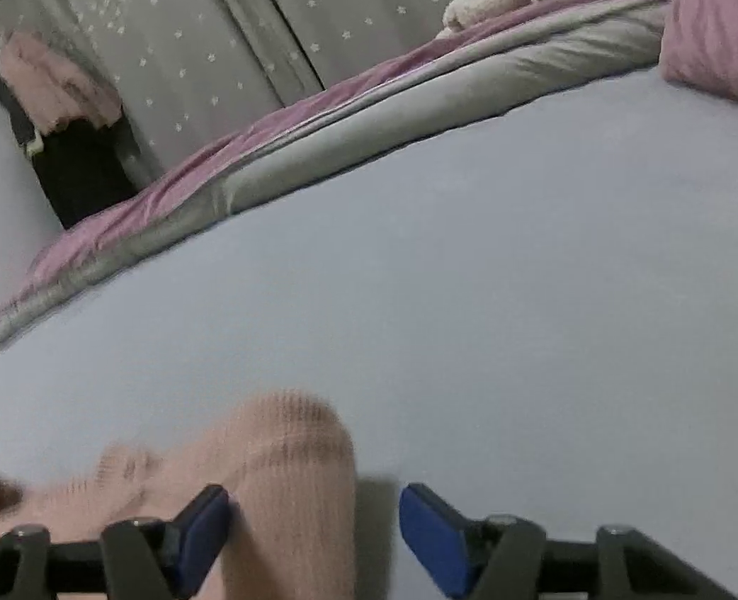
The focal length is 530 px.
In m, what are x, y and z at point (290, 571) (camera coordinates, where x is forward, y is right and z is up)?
(0.118, -0.019, -0.068)

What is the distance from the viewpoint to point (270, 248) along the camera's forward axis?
1.860 ft

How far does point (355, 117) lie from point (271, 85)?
61.52 inches

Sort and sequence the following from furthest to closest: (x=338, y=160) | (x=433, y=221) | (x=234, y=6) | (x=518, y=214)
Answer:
(x=234, y=6) → (x=338, y=160) → (x=433, y=221) → (x=518, y=214)

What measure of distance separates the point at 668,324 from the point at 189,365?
12.99 inches

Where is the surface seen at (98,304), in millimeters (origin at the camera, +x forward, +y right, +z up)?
(812, -458, 3)

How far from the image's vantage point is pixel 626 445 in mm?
152

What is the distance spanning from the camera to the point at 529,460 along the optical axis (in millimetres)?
166

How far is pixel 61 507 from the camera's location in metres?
0.217

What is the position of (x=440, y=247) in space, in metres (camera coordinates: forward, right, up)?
(0.363, 0.050, 0.037)

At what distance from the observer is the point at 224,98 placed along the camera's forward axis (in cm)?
212.3

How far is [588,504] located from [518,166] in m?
0.358

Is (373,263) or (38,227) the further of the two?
(38,227)

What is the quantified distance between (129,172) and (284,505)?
260.2cm

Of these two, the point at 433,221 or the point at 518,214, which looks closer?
the point at 518,214

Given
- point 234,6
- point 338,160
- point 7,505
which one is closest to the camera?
point 7,505

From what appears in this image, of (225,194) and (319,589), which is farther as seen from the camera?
(225,194)

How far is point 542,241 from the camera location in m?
0.306

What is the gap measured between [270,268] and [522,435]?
368 millimetres

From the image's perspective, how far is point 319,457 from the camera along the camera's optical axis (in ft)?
0.485

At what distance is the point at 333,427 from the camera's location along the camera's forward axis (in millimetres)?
161

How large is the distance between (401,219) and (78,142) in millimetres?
2308

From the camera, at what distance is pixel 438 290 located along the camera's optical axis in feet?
1.022
